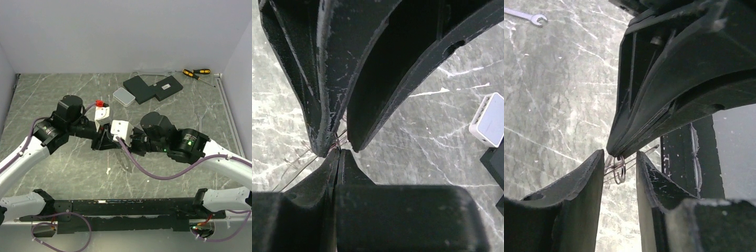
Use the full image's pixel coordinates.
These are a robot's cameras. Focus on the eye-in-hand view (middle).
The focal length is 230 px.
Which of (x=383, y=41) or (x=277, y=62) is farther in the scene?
(x=277, y=62)

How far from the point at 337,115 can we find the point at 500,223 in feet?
1.829

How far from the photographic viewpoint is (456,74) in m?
0.512

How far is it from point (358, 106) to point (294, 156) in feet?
0.913

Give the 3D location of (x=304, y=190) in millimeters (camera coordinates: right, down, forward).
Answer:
(-26, 22, 77)

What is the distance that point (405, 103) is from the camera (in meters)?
0.458

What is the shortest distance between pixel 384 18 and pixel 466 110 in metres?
0.490

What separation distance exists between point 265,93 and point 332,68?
0.333 m

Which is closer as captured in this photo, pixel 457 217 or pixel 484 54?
pixel 457 217

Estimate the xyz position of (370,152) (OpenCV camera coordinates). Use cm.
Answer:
(-1.5, 4.8, 42.2)

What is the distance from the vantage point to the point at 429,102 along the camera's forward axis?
479 millimetres

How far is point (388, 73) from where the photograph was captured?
10.4 cm

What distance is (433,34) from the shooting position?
8.1 cm

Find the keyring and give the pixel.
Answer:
(337, 141)

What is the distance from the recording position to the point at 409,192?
0.034 m

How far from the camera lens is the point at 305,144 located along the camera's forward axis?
37.6 cm

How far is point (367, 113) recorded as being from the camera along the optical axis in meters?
0.122

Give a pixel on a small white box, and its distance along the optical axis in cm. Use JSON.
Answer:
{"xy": [492, 119], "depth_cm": 51.2}

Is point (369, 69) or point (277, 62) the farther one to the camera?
point (277, 62)
